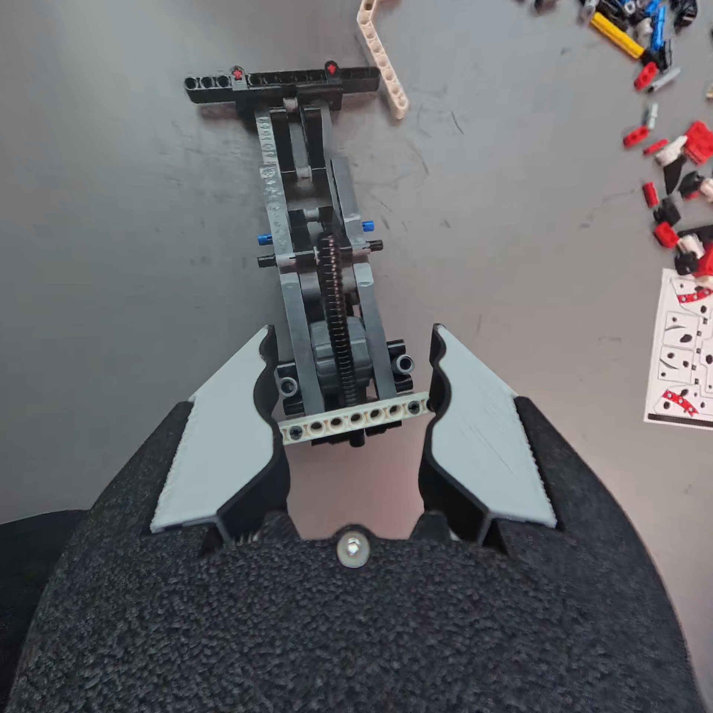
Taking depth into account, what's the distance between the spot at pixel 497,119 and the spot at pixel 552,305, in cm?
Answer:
about 12.2 cm
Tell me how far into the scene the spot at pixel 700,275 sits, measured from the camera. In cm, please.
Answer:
about 20.5 cm
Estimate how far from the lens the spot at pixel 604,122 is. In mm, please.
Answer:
about 196 mm
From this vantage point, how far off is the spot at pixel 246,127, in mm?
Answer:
about 168 mm
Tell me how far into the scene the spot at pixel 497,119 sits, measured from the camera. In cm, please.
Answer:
about 18.7 cm
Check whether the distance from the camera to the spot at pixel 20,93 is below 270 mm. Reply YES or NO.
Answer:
YES
